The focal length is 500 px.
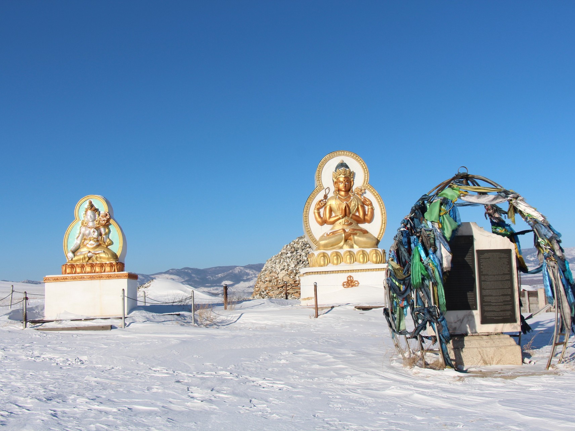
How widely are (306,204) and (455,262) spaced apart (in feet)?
40.6

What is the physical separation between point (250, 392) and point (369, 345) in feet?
13.8

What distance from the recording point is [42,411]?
4773 mm

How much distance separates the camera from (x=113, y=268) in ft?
48.8

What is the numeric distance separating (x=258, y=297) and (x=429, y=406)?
2342 centimetres

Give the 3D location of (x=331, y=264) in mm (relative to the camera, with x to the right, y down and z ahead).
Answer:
(1654, 1833, 18584)

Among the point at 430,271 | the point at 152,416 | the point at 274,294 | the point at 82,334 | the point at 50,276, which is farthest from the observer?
the point at 274,294

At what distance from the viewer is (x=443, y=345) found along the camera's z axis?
7081 mm

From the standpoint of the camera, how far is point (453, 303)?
25.5 ft

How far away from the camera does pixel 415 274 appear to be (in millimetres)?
7205

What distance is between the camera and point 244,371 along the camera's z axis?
7.00 meters

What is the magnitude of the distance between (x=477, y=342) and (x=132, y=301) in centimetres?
1035

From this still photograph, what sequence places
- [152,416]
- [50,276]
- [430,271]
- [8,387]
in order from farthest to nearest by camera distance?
[50,276] → [430,271] → [8,387] → [152,416]

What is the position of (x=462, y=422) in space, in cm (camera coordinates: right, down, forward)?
(160, 190, 457)

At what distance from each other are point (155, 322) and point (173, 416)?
860cm

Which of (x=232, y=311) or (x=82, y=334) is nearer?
(x=82, y=334)

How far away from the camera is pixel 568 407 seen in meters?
5.00

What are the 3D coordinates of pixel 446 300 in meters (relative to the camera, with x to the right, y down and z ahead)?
(2.48, 1.34, 7.80)

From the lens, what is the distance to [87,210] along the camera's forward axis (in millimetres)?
15558

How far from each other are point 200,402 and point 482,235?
5017 mm

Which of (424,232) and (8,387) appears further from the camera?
(424,232)

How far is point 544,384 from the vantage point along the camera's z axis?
20.1 ft

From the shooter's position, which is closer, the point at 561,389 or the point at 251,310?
the point at 561,389
